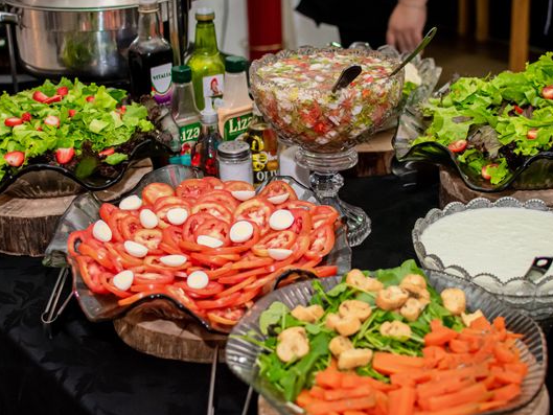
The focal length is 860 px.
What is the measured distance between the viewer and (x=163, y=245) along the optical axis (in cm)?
130

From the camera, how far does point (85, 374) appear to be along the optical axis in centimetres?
123

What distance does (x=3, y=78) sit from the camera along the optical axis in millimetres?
2434

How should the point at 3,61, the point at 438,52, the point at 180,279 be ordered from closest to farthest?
the point at 180,279
the point at 3,61
the point at 438,52

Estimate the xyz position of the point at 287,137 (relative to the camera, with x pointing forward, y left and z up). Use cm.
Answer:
(148, -2, 12)

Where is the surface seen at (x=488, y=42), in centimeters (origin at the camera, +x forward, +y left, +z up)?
(520, -127, 99)

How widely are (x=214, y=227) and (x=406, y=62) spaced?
414 mm

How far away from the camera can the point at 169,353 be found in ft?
4.06

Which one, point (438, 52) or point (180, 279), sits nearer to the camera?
point (180, 279)

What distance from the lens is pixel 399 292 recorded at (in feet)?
3.45

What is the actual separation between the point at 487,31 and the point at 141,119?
3.95m

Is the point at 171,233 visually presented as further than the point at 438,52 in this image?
No

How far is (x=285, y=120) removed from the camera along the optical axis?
4.72ft

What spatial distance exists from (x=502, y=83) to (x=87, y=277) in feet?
2.97

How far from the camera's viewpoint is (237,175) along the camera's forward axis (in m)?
1.57

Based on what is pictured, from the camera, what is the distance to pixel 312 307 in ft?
3.53

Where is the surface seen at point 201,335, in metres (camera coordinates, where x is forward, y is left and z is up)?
(1.21, 0.11, -0.18)

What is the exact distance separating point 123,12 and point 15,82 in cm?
43

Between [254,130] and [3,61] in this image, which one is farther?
[3,61]

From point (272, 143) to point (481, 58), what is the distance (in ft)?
11.6

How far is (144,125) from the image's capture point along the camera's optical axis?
168cm

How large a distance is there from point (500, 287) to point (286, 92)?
1.57ft

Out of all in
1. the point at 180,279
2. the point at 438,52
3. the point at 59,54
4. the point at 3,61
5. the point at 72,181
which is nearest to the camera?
the point at 180,279
